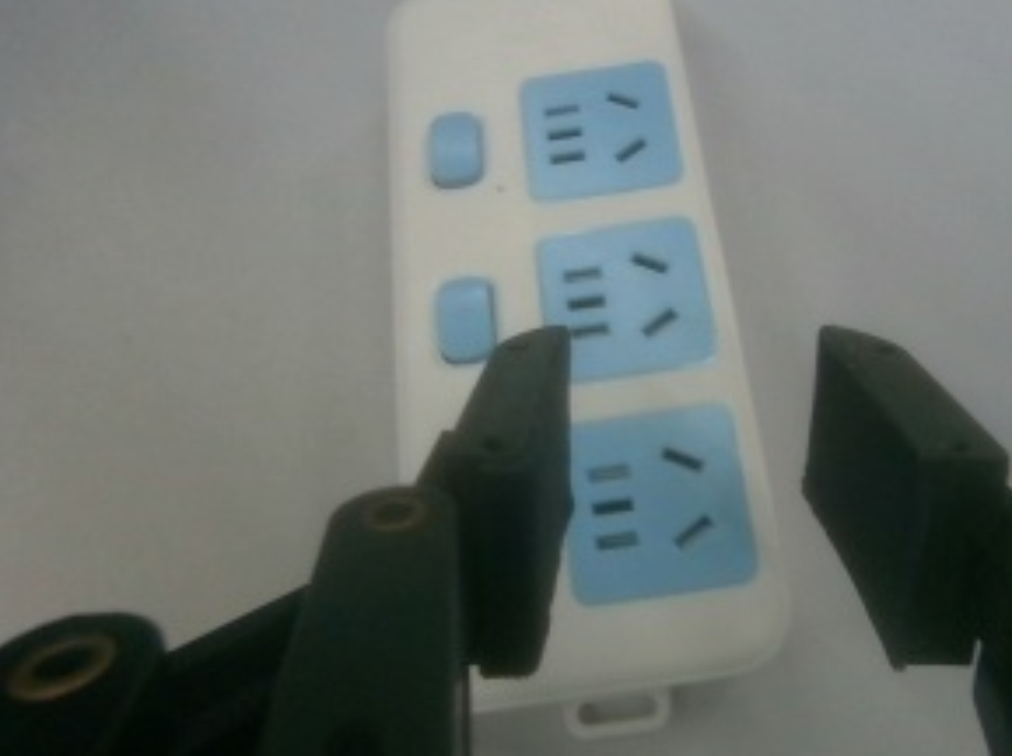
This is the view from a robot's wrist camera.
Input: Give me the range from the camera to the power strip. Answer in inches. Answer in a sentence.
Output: The camera is 7 in from the power strip.
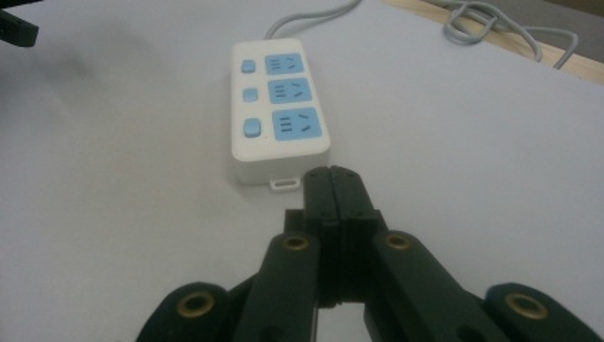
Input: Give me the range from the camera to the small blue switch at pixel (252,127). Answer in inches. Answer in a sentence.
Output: The camera is 9 in from the small blue switch at pixel (252,127).
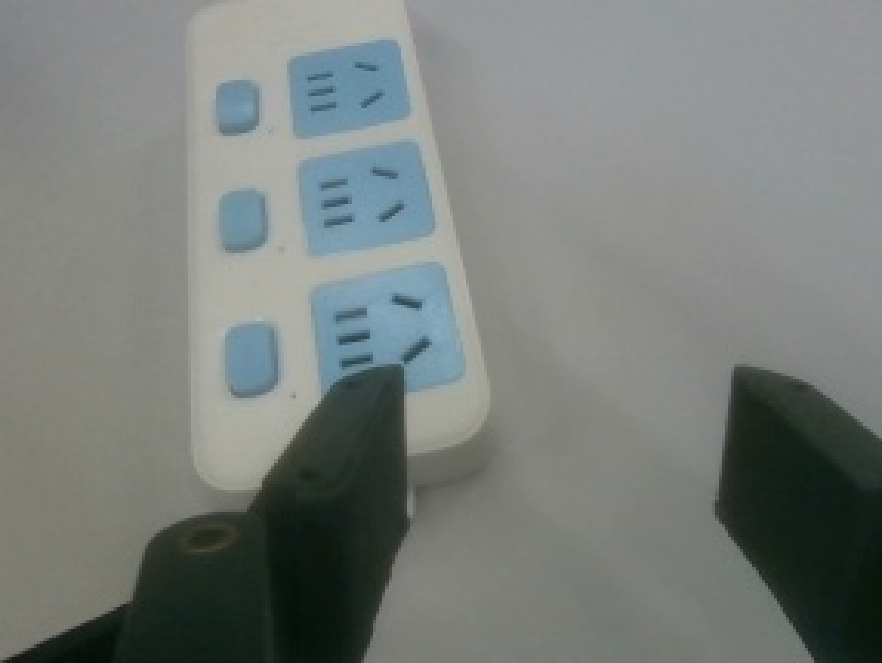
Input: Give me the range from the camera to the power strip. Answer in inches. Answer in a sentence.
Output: The camera is 7 in from the power strip.
